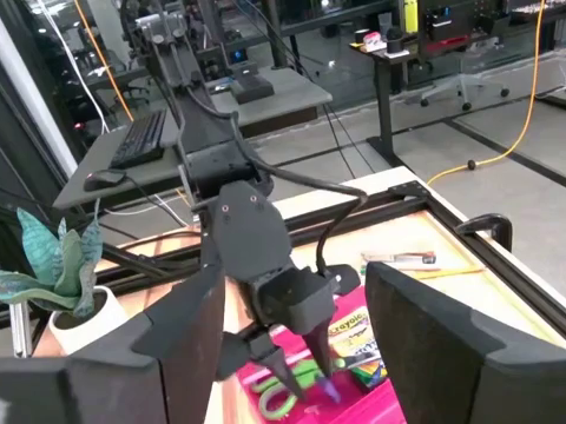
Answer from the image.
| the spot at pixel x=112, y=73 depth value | 322.2 cm. |
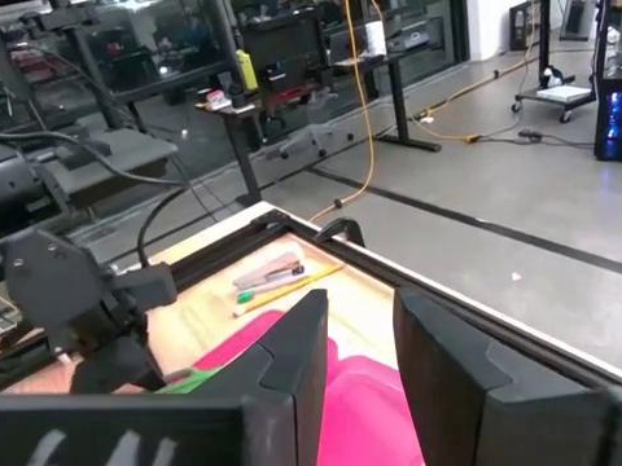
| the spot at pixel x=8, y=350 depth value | 65.6 cm. |
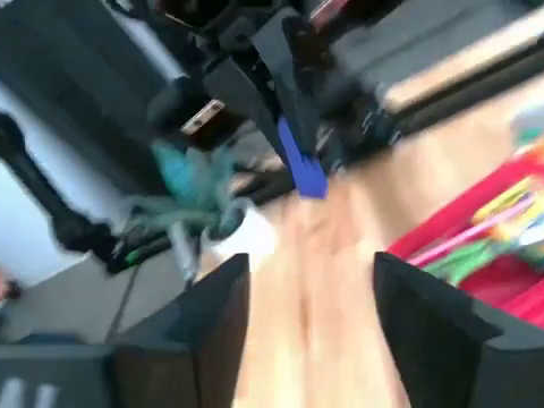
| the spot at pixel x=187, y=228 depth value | 75.1 cm. |
